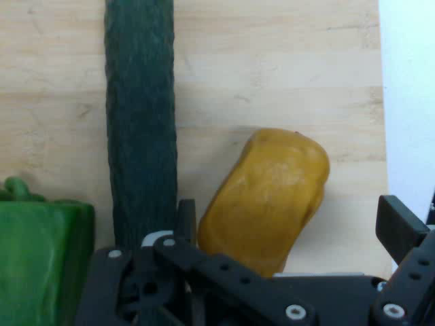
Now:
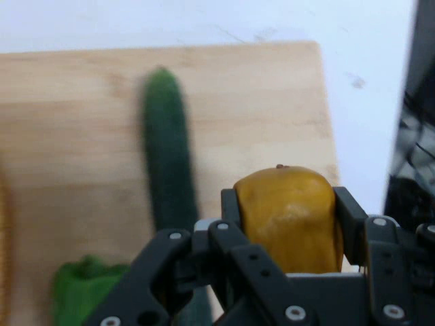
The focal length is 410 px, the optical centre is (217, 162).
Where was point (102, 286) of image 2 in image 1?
[11, 215]
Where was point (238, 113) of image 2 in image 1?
[247, 10]
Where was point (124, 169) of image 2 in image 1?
[86, 76]
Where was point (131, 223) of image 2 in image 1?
[89, 148]
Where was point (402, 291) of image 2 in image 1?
on the gripper
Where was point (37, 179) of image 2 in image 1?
out of view
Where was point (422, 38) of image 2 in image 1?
out of view
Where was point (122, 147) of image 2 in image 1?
[84, 47]
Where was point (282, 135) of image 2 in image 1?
[307, 42]
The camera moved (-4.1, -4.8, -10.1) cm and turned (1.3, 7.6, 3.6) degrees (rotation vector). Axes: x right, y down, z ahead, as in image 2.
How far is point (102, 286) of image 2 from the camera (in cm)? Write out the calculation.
Match in image 1: (11, 215)
Lens distortion: small
Without the rotation = (11, 215) rotated by (-1.3, -7.6, -3.6) degrees = (-59, 245)
Shift in x = -59 − 102 = -161 px
Pixels from centre = -59 − 217 = -276 px
Depth = (focal length × move right − pixels from centre × move ahead) / shift = (410 × (-4.1) − (-276) × (-10.1)) / (-161) = (-1681 − 2787.6) / (-161) = -4468.6 / (-161) = 27.8 cm
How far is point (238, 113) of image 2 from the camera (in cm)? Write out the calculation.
Match in image 1: (247, 10)
Lens distortion: small
Without the rotation = (247, 10) rotated by (-1.3, -7.6, -3.6) degrees = (183, 21)
Shift in y = 21 − 113 = -92 px
Pixels from centre = 21 − 162 = -141 px
Depth = (focal length × move down − pixels from centre × move ahead) / shift = (410 × (-4.8) − (-141) × (-10.1)) / (-92) = (-1968 − 1424.1) / (-92) = -3392.1 / (-92) = 36.9 cm
